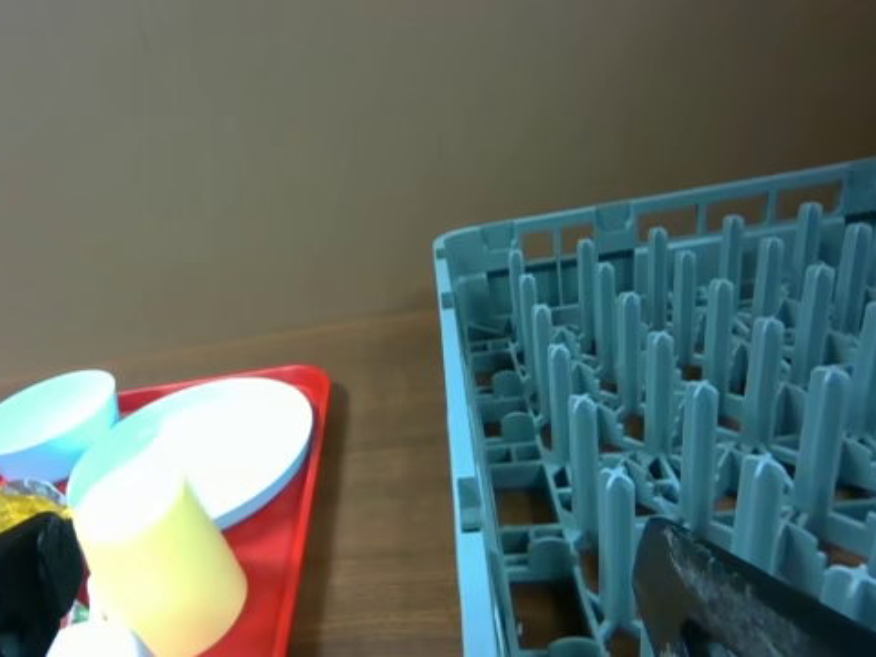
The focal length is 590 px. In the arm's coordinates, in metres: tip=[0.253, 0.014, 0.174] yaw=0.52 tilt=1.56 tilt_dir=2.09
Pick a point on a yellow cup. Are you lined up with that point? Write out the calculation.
Yellow cup: at (148, 530)
Going straight down, the gripper lands: below the picture
Gap right in the picture ≈ -0.120 m
Gap up in the picture ≈ 0.138 m
Picture right, in the arm's axes = (cos(yaw), sin(yaw)) = (cos(0.52), sin(0.52)) = (0.868, 0.497)
Picture up, in the arm's axes = (-sin(yaw), cos(yaw)) = (-0.497, 0.868)
Move = gap right × picture right + gap up × picture up = -0.120 × (0.868, 0.497) + 0.138 × (-0.497, 0.868) = (-0.173, 0.060) m
Target = tip + move = (0.253, 0.014) + (-0.173, 0.060) = (0.080, 0.074) m
Distance to move = √((-0.173)² + 0.060²) = 0.183 m
Lined up (within 0.02 m)? 0.183 ≥ 0.02, so no
